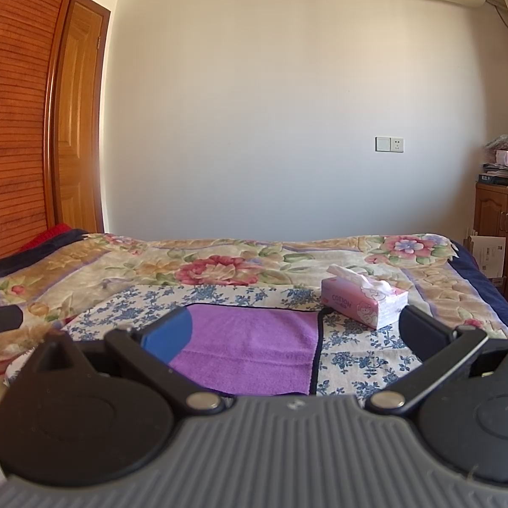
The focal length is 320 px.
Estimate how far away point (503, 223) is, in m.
1.457
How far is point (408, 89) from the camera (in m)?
1.700
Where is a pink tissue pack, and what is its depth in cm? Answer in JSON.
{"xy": [376, 309], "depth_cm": 53.4}
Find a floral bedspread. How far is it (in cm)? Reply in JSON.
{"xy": [101, 281], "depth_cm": 79.3}
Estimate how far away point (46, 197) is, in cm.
93.3
